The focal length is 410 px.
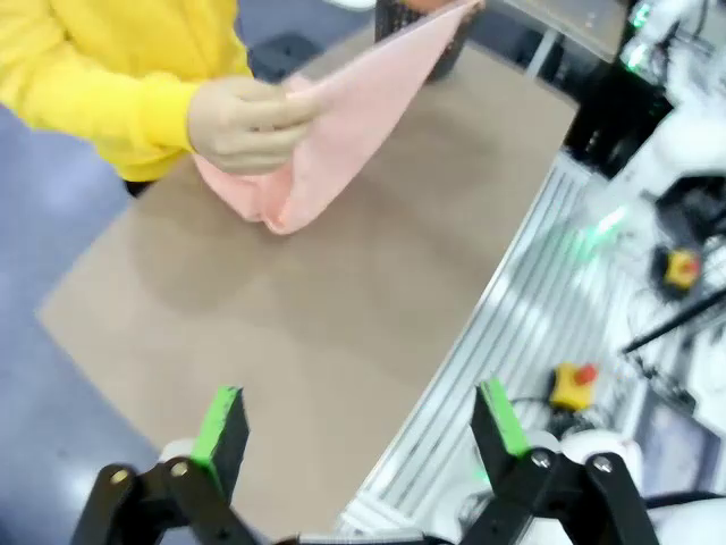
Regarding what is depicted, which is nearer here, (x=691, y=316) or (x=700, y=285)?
(x=691, y=316)

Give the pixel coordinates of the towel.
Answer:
(351, 114)

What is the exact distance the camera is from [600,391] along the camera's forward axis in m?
0.761

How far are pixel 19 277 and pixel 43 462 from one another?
33.36 inches

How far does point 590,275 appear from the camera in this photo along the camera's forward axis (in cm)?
87.8

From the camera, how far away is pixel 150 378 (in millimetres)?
546

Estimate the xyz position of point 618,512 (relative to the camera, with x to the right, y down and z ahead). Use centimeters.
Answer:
(6.2, 5.6, 7.4)

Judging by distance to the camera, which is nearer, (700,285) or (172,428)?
(172,428)

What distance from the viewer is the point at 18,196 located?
1594 millimetres

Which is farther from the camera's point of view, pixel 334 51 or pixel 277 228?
pixel 334 51

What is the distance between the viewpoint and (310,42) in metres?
1.643

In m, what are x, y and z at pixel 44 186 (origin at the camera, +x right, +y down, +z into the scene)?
(-1.635, -0.477, 1.638)

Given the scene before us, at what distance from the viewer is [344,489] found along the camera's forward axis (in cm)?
51.6

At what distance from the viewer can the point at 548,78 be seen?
180.4 cm

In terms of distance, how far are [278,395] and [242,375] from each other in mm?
61

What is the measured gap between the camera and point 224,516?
8.0 centimetres

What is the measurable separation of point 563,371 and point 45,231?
2104mm

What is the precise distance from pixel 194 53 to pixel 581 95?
6.002 feet
